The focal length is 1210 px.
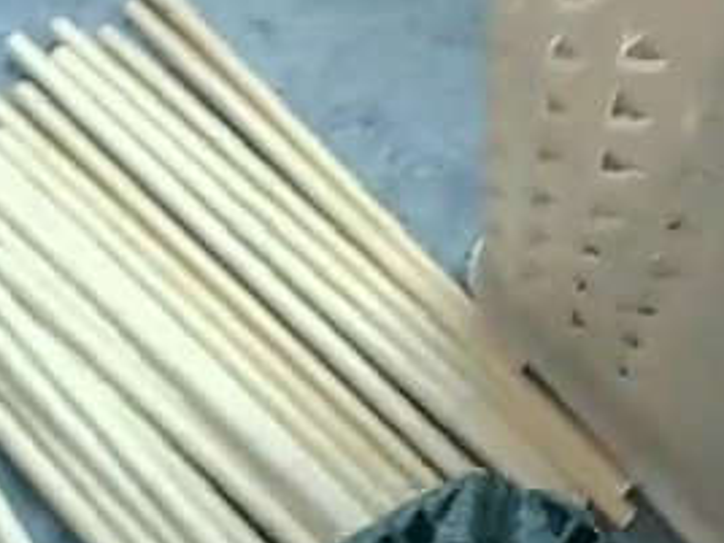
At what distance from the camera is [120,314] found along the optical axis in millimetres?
295

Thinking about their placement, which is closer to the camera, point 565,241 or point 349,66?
point 565,241

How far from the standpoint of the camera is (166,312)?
29.9 centimetres

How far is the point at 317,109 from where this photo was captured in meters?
0.334

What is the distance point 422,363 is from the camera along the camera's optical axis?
290 millimetres

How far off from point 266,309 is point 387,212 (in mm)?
40

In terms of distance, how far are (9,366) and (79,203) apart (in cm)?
4.7

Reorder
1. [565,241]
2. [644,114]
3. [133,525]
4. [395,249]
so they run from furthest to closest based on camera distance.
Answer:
1. [395,249]
2. [133,525]
3. [565,241]
4. [644,114]

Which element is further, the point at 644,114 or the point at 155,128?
the point at 155,128

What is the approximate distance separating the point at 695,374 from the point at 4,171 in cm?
18.1

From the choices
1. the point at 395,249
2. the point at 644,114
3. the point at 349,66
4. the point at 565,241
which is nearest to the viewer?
the point at 644,114

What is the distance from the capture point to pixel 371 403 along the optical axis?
0.288 metres

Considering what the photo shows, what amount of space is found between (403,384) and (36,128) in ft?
0.383

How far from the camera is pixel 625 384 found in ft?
0.843

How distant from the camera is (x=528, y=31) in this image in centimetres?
20.7

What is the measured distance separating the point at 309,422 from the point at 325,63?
109 millimetres

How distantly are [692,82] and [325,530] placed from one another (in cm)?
13.8

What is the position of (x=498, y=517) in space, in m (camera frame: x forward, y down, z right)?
(0.123, 0.025, 0.014)

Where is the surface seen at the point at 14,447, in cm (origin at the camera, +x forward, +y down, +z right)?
(28.1, 3.8, -7.3)

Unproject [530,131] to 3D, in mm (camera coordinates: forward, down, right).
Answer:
(226, -26, 31)

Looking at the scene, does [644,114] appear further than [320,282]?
No

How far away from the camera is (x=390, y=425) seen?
0.285 m

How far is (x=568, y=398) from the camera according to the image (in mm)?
282
